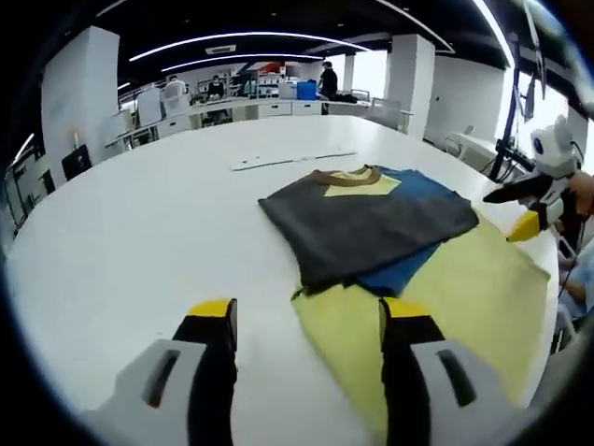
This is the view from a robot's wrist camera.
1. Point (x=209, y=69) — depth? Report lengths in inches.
172 in
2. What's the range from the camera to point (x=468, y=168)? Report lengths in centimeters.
47 cm
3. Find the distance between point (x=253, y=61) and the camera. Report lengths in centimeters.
468 cm
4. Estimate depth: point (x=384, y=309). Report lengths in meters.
0.09 m
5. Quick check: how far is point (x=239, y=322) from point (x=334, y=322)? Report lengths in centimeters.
8 cm
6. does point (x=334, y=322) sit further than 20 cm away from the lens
nope
